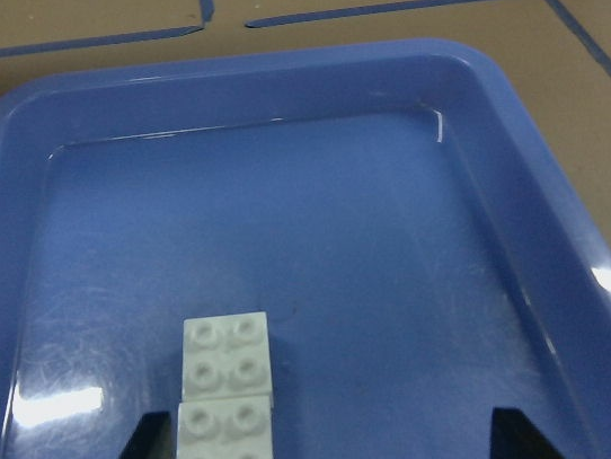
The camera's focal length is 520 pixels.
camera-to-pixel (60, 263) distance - 240 millimeters
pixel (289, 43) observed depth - 345 millimeters
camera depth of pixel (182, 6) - 369 millimeters
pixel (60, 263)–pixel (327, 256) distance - 124 millimeters
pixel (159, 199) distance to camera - 263 millimeters
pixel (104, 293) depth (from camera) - 231 millimeters
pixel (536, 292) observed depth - 227 millimeters
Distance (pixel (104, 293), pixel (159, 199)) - 57 millimeters
